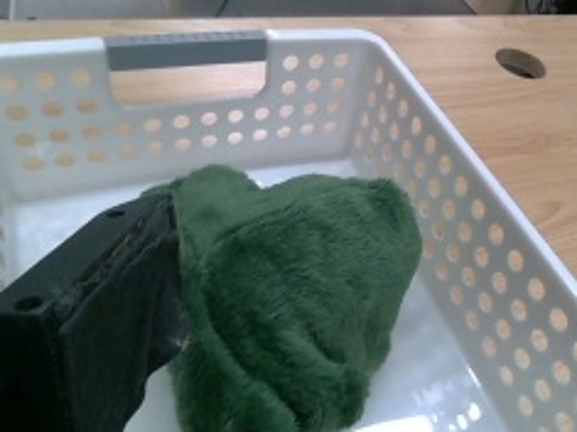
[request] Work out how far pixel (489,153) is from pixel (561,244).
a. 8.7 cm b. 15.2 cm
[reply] a. 8.7 cm
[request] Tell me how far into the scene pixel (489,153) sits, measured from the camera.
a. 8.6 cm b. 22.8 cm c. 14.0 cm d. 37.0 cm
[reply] d. 37.0 cm
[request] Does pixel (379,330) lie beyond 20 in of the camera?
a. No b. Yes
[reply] a. No
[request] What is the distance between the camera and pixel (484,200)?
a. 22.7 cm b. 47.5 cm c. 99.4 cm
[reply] a. 22.7 cm
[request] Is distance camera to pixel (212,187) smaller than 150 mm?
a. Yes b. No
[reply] b. No
